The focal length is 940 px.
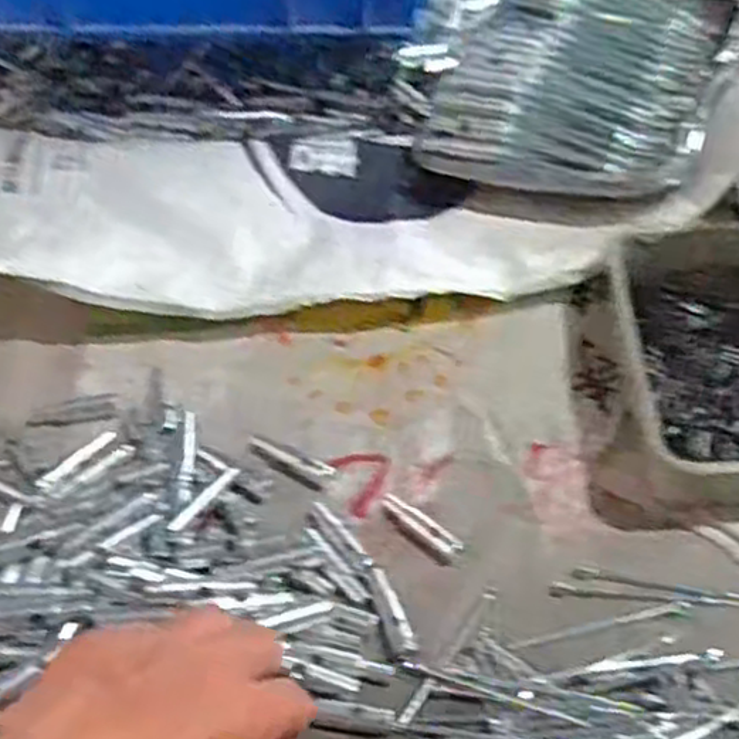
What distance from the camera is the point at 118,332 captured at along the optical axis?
58.7 centimetres

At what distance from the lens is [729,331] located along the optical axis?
549mm

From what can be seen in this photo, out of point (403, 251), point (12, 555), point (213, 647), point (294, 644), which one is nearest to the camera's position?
point (213, 647)

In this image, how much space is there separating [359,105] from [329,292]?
193 mm

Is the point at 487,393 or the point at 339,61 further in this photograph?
the point at 339,61

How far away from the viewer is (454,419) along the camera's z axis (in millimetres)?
532

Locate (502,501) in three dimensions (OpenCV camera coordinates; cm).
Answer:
(7.0, 7.1, 49.5)

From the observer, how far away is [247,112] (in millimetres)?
730

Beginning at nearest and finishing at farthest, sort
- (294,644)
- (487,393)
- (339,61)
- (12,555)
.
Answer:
(294,644)
(12,555)
(487,393)
(339,61)

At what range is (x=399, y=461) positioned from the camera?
515 millimetres

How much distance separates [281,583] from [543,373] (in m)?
0.20

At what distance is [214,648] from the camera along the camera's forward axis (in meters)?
0.35

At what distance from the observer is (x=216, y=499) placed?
19.25 inches

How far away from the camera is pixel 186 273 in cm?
60.3

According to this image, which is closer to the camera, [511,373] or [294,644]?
[294,644]

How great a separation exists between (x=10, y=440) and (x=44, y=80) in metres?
0.34

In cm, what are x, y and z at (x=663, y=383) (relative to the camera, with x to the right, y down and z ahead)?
(15.8, 1.0, 51.5)

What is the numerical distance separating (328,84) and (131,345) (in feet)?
0.85

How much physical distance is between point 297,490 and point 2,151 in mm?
341

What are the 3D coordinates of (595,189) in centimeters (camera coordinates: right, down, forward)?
(14.3, -10.9, 63.5)

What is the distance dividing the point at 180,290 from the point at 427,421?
17.6cm

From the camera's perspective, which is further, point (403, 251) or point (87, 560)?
point (403, 251)

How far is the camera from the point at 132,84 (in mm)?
740
